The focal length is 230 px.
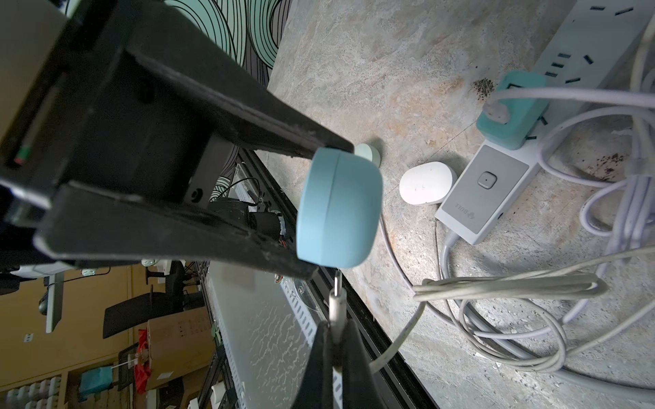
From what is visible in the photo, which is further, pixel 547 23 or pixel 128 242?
pixel 547 23

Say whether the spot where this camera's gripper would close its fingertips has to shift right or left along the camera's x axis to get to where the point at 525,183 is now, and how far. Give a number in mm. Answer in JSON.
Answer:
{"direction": "right", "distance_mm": 157}

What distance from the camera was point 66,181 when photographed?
6.5 cm

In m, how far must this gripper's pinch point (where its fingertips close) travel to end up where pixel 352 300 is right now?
0.272

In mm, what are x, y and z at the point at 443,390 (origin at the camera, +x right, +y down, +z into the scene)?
(118, 189, 247)

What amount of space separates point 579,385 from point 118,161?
1.041 feet

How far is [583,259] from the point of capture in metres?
0.180

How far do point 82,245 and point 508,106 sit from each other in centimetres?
22.1

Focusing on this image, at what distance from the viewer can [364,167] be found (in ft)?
0.245

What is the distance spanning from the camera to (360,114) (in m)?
0.346

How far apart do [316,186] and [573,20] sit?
239 mm

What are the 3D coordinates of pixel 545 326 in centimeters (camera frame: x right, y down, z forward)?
(17.9, 9.8, 19.4)

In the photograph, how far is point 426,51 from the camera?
278 millimetres

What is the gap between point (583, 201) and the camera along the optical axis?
0.598 feet

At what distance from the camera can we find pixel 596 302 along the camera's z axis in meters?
0.174

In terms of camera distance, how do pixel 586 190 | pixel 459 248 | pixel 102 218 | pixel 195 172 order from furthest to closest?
pixel 459 248 > pixel 586 190 > pixel 195 172 > pixel 102 218

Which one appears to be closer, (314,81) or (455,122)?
(455,122)

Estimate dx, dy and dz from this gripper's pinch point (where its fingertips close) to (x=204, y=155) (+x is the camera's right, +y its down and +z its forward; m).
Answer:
(-0.065, -0.072, 0.019)

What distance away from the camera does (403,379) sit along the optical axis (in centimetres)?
28.2

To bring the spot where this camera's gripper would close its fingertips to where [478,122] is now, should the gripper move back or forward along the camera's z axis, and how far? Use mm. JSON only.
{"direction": "forward", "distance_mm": 76}

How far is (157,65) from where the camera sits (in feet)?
0.238

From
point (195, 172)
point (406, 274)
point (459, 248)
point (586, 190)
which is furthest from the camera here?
point (406, 274)

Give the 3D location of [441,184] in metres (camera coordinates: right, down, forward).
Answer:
(0.118, -0.018, 0.250)

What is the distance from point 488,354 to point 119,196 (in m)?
0.273

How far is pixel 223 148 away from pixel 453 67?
25.7cm

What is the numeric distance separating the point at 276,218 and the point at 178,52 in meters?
0.398

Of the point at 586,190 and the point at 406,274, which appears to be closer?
the point at 586,190
